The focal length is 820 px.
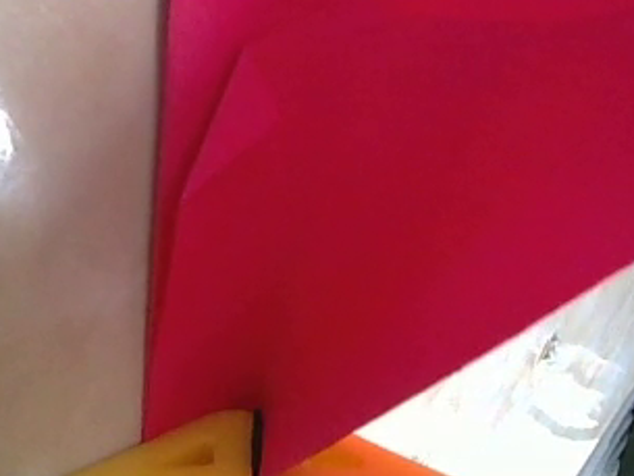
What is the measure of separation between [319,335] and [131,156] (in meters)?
0.024

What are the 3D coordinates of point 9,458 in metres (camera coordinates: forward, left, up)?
(0.069, 0.026, -0.018)

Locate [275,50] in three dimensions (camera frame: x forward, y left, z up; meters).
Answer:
(0.068, 0.004, 0.016)

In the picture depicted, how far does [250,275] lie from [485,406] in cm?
11.6

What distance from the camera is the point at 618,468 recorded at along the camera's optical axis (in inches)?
15.76

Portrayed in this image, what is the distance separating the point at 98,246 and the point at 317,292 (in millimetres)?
20

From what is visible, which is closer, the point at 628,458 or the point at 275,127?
the point at 275,127

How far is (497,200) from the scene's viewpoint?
6.2 cm

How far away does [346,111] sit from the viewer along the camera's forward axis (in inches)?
2.69

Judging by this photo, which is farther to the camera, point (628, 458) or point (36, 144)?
point (628, 458)

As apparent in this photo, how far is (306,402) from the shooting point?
0.078 meters

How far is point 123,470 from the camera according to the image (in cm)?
7.7

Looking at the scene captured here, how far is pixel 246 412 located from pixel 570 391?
0.180 m

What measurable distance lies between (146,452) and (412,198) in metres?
0.037

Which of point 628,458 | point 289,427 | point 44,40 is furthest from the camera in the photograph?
point 628,458

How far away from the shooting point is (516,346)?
182 mm

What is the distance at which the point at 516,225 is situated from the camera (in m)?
0.061

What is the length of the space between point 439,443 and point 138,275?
0.342ft

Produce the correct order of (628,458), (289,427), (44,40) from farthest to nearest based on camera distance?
(628,458)
(289,427)
(44,40)

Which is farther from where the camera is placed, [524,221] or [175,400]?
[175,400]

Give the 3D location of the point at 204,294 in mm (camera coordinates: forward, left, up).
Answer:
(76, 11, -5)

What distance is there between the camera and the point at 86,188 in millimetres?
64

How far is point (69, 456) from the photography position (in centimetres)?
7.5
